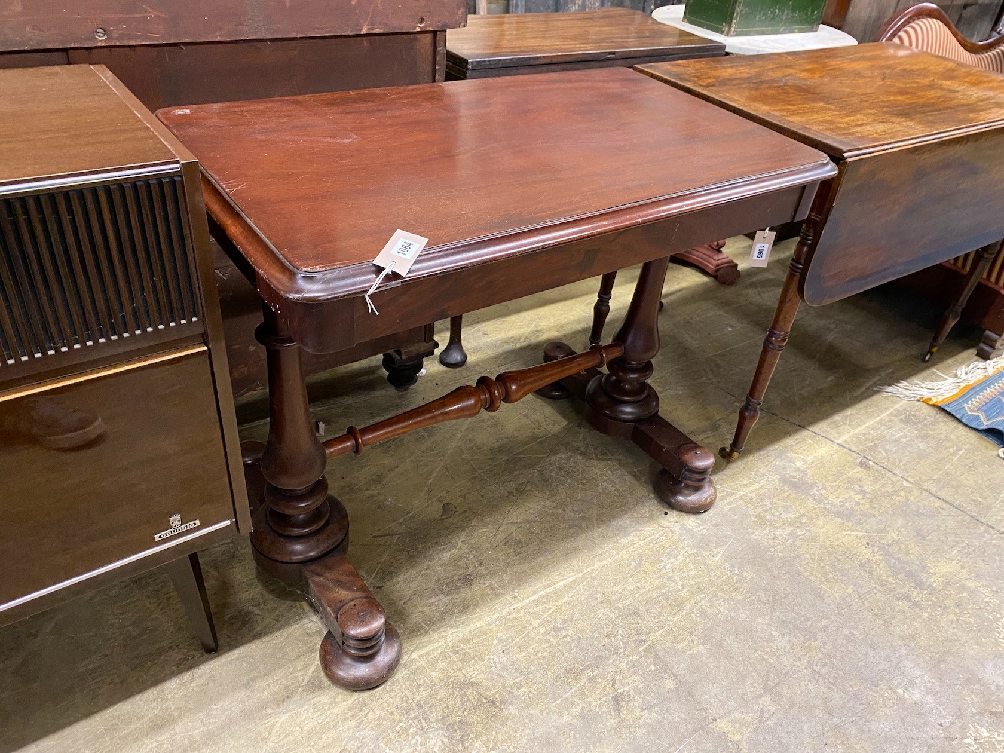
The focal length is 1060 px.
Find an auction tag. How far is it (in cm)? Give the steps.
Position in the image: (395, 260)
Endpoints: (367, 308), (413, 233)
Span in pixels = sqrt((413 - 367)^2 + (308 - 233)^2) = 88 px
Real span ≈ 10.0 cm
Depth = focal length * real span / span in pixels = 1060 * 10.0 / 88 = 120.5 cm
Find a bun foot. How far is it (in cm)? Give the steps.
Position in the image: (360, 664)
Endpoints: (321, 667), (400, 655)
Span in pixels = sqrt((400 - 321)^2 + (667 - 655)^2) = 80 px
Real span ≈ 11.4 cm
Depth = focal length * real span / span in pixels = 1060 * 11.4 / 80 = 151.1 cm
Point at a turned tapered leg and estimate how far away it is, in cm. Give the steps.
Position in the image: (314, 527)
Endpoints: (266, 307), (360, 686)
Span in pixels = sqrt((360 - 266)^2 + (686 - 307)^2) = 390 px
Real span ≈ 56.5 cm
Depth = focal length * real span / span in pixels = 1060 * 56.5 / 390 = 153.6 cm
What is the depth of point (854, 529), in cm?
188.5
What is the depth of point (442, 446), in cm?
199.5
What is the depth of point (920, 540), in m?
1.87
